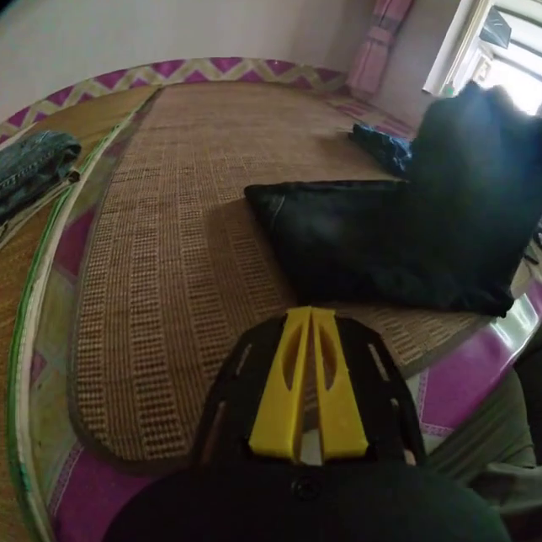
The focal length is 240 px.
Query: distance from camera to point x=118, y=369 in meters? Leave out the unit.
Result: 0.186
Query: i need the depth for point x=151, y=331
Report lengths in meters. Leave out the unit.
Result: 0.217
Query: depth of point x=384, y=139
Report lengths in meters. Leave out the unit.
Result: 0.660
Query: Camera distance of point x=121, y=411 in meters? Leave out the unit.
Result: 0.162
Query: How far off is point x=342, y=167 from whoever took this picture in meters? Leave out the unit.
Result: 0.545
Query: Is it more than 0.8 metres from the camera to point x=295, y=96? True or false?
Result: True.
